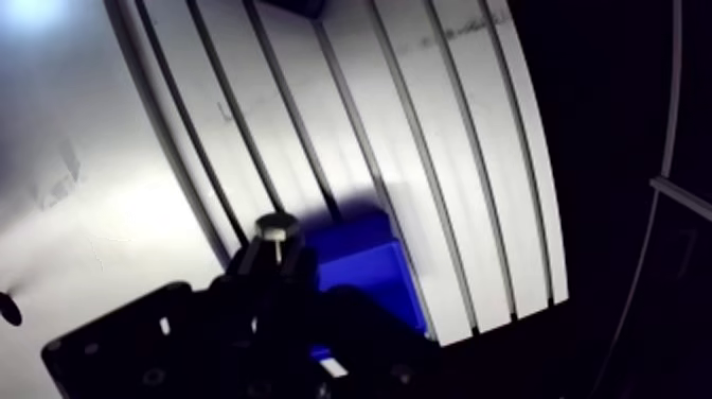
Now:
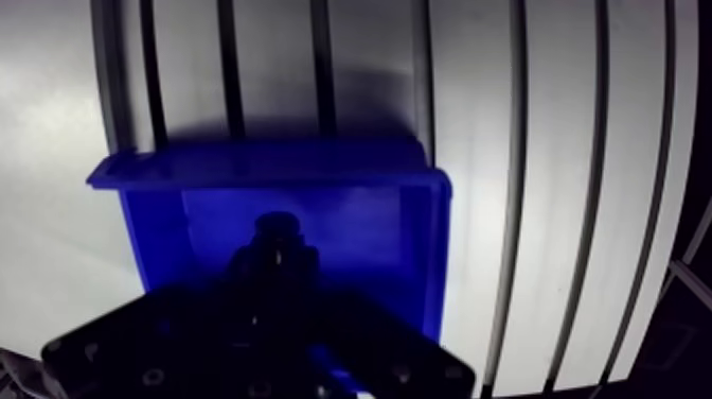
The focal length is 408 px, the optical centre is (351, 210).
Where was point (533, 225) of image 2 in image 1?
[460, 229]
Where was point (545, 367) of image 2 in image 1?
[504, 306]
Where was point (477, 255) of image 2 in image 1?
[434, 253]
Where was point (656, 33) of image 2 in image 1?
[503, 98]
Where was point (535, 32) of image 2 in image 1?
[428, 131]
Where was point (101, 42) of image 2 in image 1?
[192, 202]
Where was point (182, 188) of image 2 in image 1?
hidden
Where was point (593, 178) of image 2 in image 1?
[489, 191]
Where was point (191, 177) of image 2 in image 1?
hidden
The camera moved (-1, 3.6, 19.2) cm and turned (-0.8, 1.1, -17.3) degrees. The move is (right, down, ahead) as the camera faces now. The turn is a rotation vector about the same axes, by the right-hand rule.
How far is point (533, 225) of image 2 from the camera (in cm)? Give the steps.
Match in image 1: (460, 229)
Lens distortion: too large to triangulate
Depth by eye ≈ 21.5 cm
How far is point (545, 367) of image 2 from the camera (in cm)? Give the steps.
Match in image 1: (504, 306)
Lens distortion: too large to triangulate
Depth by eye ≈ 25.1 cm
